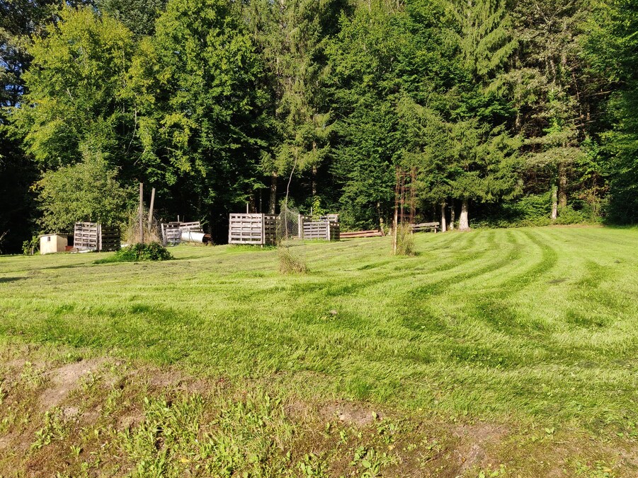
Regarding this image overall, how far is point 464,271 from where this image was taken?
8.22 m

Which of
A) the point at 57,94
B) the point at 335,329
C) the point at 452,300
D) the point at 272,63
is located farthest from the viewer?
the point at 272,63

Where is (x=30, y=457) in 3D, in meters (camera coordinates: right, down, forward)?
(-1.96, 1.48, 3.15)

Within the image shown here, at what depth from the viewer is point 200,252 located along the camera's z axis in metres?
18.1

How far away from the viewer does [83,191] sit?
2506 cm

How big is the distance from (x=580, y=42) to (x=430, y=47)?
879cm

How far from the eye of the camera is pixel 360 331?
4.63 m

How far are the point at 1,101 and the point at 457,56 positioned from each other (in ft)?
99.6

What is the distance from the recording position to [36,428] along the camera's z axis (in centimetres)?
338

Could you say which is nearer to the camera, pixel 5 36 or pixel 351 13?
pixel 5 36

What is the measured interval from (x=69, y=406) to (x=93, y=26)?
95.5ft

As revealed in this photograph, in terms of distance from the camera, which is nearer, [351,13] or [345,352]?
[345,352]

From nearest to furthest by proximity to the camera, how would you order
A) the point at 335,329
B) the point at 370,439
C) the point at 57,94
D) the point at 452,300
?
the point at 370,439
the point at 335,329
the point at 452,300
the point at 57,94

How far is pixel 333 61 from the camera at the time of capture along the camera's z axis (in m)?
33.4

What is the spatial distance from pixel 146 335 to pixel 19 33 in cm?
3672

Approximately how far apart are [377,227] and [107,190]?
17158 mm

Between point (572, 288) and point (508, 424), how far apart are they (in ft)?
14.1

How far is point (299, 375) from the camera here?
3622 mm

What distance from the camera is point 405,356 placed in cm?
398

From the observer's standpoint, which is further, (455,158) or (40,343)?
(455,158)

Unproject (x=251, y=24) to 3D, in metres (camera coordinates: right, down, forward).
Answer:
(-4.62, -14.88, 32.25)

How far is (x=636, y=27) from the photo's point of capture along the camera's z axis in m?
18.9

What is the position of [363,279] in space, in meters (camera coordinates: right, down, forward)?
(0.73, 0.66, 7.41)
